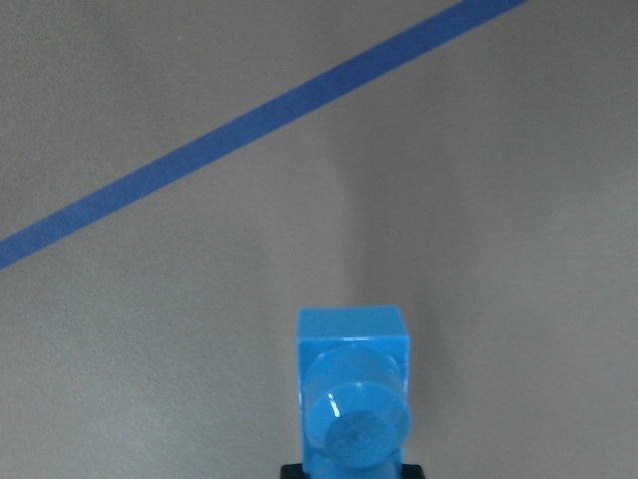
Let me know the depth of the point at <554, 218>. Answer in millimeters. Approx. 199 mm.
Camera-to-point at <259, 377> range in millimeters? Approx. 220 mm.
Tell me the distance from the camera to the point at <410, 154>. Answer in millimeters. Approx. 195 mm.
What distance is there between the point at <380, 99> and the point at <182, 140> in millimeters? Approx. 84 mm.
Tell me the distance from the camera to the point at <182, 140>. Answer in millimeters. Approx. 194 mm.
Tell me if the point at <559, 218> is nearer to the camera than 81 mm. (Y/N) N.
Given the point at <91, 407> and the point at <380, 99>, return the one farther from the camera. The point at <91, 407>.
